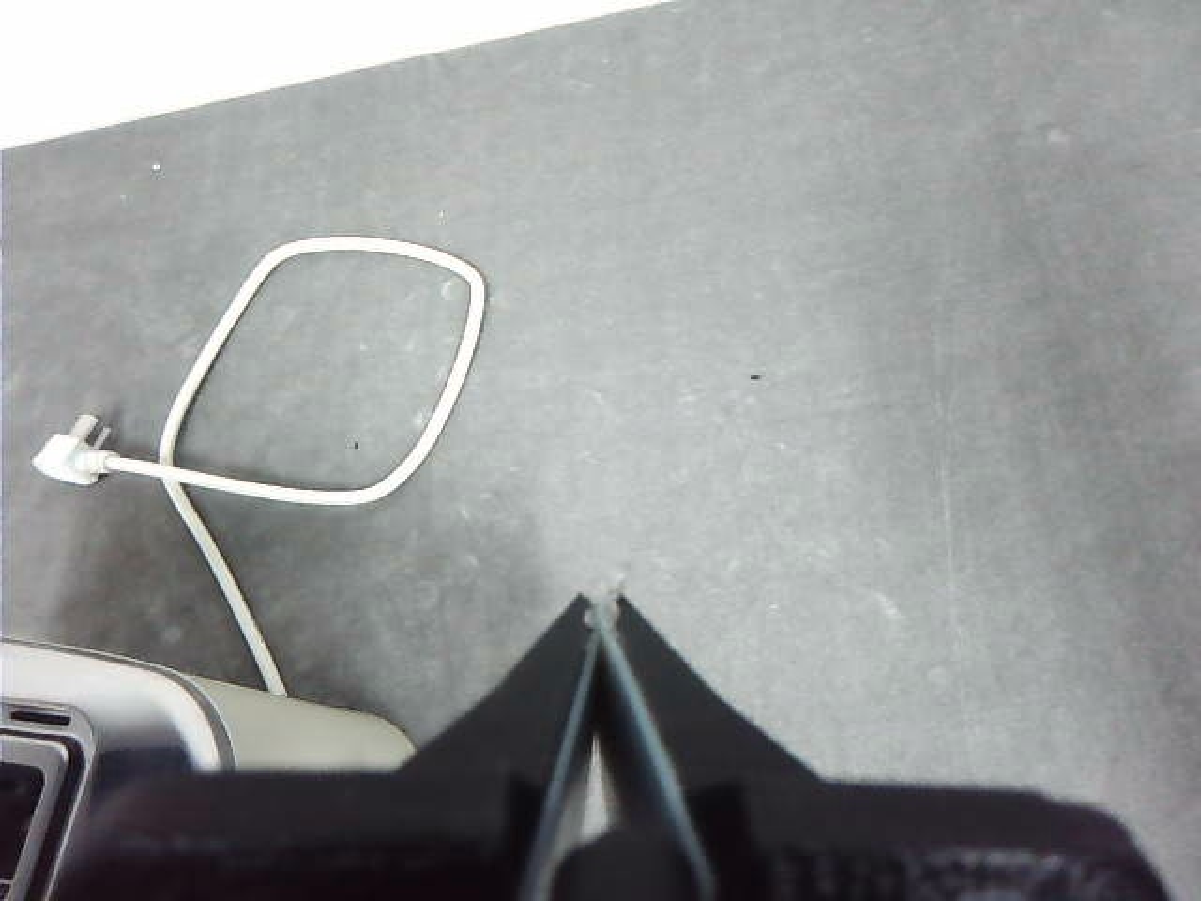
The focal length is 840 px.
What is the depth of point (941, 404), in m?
0.42
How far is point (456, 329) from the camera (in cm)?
48.9
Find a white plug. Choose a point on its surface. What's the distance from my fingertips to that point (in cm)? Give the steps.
Where the fingertips would meet: pixel (614, 610), depth ≈ 13.4 cm
White plug: pixel (68, 458), depth ≈ 48.3 cm
Ahead = object depth - fingertip depth = 48.3 - 13.4 = 34.9 cm
Right of the fingertips ≈ -31.0 cm
Down from the fingertips ≈ -1.9 cm
Distance = √(ahead² + right² + down²) = √(34.9² + (-31.0)² + (-1.9)²) = 46.7 cm
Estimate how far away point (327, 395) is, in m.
0.49
